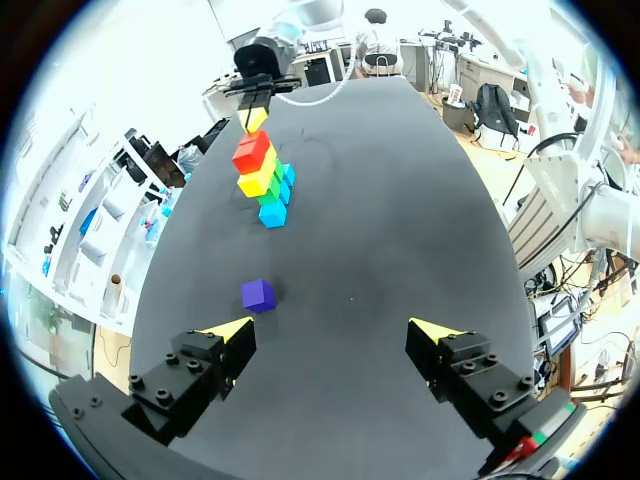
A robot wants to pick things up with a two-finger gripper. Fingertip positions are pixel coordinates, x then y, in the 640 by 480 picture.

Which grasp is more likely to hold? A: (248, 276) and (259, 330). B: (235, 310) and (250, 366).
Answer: A

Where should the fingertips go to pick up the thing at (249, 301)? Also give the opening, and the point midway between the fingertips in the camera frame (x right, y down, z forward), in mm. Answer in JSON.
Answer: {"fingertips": [[237, 307], [289, 296]], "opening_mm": 76, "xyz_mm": [-85, 72, 248]}

